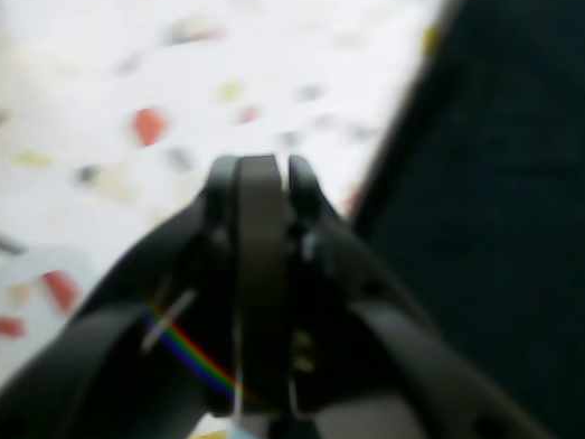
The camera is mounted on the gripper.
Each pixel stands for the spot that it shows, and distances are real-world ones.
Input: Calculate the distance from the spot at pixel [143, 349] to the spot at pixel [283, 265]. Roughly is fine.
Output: around 0.03 metres
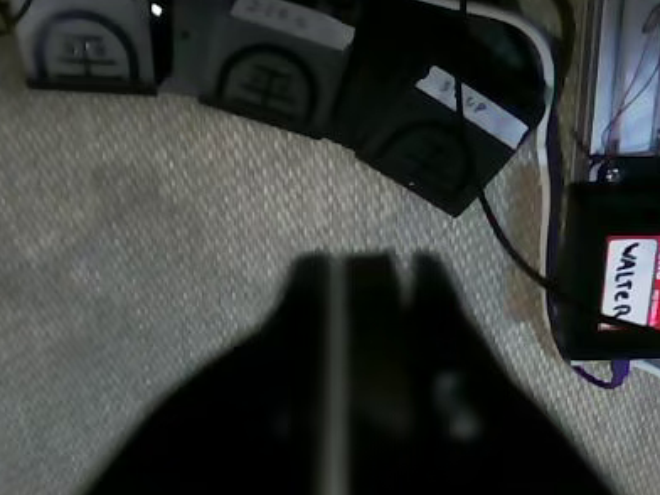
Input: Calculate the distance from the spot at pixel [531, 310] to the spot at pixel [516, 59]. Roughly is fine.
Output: around 0.22 metres
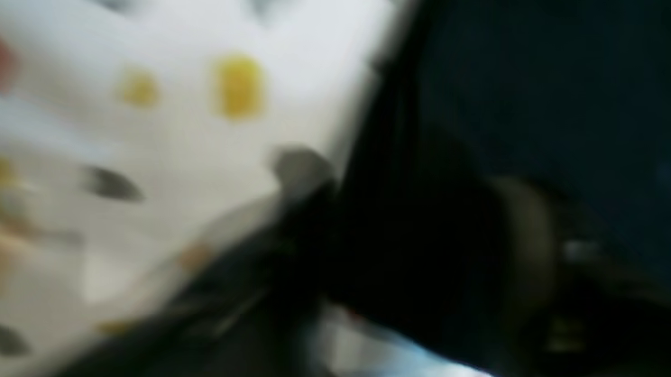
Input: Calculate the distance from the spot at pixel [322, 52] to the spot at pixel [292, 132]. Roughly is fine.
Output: around 0.02 metres
